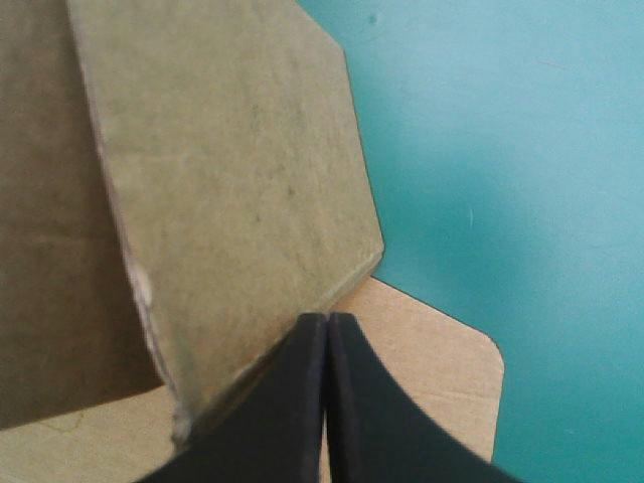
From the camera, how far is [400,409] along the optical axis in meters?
0.08

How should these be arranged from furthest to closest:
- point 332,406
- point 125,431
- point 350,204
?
point 125,431, point 350,204, point 332,406

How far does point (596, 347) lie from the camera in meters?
0.22

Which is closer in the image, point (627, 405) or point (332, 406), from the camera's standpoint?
point (332, 406)

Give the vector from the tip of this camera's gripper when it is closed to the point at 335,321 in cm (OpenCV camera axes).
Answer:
(0.2, -0.9, -1.1)

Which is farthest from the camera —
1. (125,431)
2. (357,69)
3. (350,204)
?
(125,431)

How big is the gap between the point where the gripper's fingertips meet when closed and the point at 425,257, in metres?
0.13

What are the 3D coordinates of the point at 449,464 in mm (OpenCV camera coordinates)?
(16, 31, 63)

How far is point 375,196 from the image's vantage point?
245 millimetres

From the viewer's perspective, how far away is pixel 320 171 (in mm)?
176

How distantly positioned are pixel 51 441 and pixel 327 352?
0.961 feet

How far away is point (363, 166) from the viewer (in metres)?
0.24

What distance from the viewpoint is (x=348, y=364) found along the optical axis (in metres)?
0.09

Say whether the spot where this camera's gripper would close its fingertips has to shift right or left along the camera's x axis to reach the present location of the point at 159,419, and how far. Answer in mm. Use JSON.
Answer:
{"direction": "left", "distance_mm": 94}

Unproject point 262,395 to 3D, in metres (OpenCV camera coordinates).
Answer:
(-0.010, 0.029, 0.082)

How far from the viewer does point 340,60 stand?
0.23 metres

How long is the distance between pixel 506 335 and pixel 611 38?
137 mm

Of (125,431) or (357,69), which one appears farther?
(125,431)

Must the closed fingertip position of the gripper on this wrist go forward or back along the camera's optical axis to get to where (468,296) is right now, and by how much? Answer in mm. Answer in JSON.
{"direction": "forward", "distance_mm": 115}

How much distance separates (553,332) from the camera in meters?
0.23

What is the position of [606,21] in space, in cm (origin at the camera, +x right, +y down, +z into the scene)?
(11.9, -8.2, 21.0)

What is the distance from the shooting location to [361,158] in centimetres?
23.7

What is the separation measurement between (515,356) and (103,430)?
0.786 ft

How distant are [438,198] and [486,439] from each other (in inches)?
4.65

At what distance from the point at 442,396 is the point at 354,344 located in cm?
16.5

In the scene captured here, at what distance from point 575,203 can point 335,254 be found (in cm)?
11.8

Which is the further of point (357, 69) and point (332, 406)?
point (357, 69)
